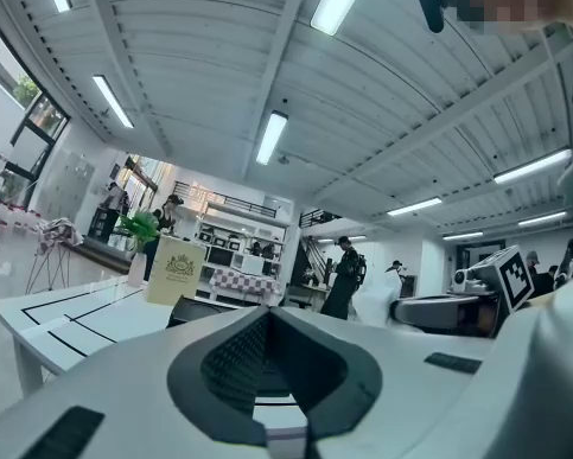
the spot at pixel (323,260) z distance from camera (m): 6.064
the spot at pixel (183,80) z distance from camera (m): 1.649
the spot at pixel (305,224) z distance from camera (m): 5.838
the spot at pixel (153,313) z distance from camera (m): 0.416
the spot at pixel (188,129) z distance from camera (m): 2.710
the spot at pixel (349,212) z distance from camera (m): 4.789
